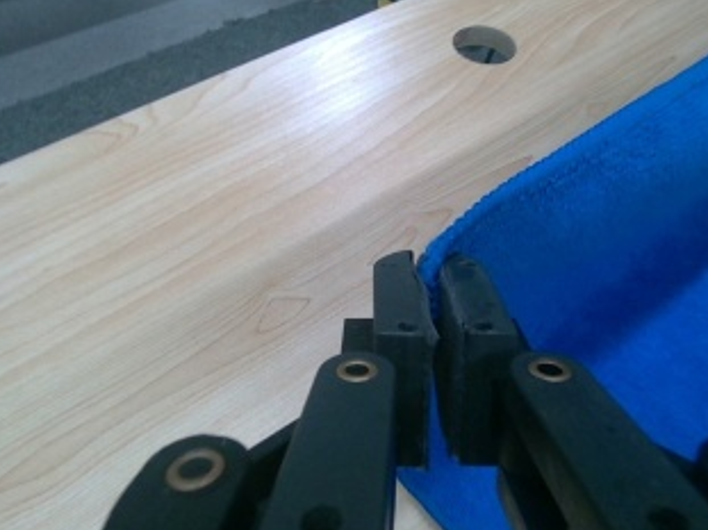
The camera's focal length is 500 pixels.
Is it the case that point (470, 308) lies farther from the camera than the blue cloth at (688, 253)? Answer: No.
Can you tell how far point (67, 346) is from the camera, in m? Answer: Roughly 0.24 m.
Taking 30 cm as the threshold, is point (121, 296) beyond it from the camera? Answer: No.
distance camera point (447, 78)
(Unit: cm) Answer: Roughly 35 cm.
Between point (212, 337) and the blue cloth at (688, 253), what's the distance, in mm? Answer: Roughly 264 mm.
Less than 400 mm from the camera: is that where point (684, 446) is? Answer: Yes.
